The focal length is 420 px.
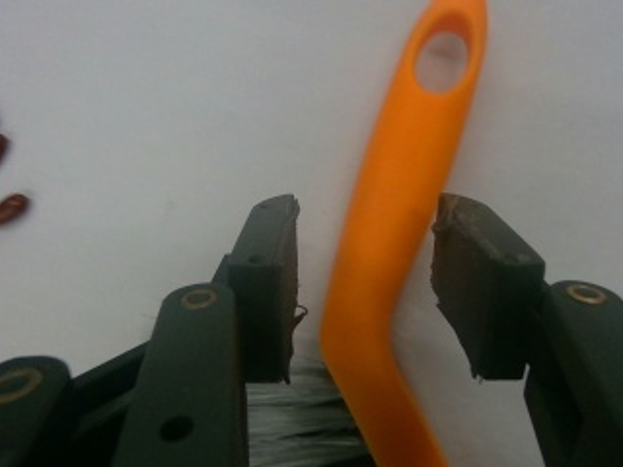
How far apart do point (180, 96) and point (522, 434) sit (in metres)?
0.150

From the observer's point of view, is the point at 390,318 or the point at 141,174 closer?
the point at 390,318

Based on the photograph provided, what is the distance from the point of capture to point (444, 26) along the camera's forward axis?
0.404ft

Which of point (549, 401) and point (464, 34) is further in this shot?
point (464, 34)

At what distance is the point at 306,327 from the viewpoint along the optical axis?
5.11 inches

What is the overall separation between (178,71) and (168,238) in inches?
2.23

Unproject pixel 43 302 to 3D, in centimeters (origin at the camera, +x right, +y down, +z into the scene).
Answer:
(-8.6, 2.2, 14.1)

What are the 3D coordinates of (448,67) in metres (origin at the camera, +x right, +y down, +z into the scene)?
(0.044, -0.054, 0.133)

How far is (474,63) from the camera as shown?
0.384 ft

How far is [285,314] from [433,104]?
0.241 feet

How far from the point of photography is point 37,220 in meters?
0.144

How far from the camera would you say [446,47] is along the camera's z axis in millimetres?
134

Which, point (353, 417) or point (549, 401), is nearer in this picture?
point (549, 401)

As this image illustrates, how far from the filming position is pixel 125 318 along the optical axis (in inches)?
5.41

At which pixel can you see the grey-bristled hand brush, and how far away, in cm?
[402, 234], 11.5 cm

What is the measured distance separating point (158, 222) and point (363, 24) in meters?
0.093

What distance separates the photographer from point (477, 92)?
132 mm

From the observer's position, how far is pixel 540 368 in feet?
0.224
